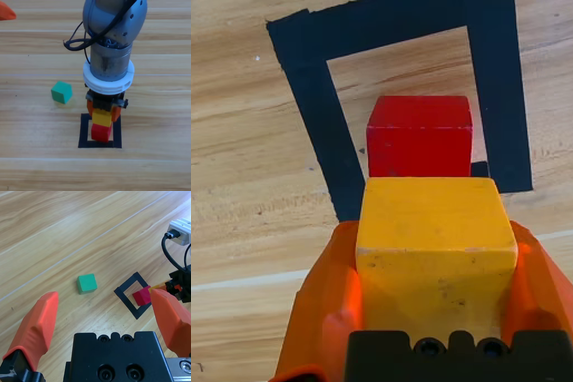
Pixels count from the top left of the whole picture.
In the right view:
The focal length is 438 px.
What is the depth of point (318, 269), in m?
0.116
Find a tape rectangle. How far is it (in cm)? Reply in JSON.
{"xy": [489, 59], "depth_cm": 18.6}
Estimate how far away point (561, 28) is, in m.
0.177
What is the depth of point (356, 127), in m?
0.206
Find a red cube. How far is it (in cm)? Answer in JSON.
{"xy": [419, 136], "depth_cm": 16.2}
